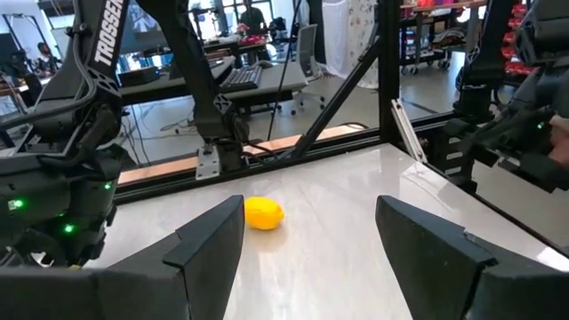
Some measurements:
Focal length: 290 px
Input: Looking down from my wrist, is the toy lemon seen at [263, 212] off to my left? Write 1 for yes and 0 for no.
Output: 1
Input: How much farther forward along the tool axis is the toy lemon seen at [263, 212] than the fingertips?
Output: Around 28.8 centimetres forward.
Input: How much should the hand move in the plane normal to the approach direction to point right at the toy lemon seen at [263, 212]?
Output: It's 4.6 centimetres left and 16.3 centimetres down.
